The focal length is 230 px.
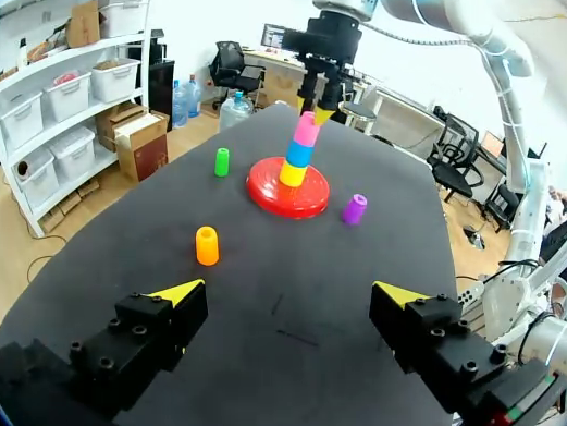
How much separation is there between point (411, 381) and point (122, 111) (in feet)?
6.395

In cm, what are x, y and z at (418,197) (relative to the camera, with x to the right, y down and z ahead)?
(39.4, -4.1, 58.8)

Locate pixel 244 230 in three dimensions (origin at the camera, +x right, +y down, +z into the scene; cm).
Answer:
(-6.5, 2.9, 37.7)

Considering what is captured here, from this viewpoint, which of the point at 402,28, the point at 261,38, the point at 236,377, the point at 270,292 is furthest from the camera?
the point at 261,38

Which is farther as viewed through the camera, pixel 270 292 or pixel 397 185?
pixel 397 185

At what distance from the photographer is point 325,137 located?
2.376 ft

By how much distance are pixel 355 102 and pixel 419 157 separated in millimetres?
1140

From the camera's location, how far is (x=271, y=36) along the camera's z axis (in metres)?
2.242

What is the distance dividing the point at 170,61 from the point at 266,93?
3.031 ft

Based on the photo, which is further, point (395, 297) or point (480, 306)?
point (480, 306)

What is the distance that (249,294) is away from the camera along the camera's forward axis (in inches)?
11.76

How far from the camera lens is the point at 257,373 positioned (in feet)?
0.730

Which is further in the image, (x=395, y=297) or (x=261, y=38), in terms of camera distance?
(x=261, y=38)

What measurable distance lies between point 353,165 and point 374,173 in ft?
0.229

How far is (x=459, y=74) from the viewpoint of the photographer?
1.633m

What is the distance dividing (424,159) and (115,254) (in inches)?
117.80

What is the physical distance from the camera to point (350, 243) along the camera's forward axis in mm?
406

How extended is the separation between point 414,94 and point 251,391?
9.324ft

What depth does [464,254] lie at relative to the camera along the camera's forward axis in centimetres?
152.0

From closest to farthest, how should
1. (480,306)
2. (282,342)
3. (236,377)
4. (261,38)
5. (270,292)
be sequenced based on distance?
(236,377), (282,342), (270,292), (480,306), (261,38)

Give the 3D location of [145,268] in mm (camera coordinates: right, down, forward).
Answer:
(-200, 82, 281)

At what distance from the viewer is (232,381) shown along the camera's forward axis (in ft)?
0.683

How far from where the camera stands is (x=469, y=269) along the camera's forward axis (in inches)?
55.09
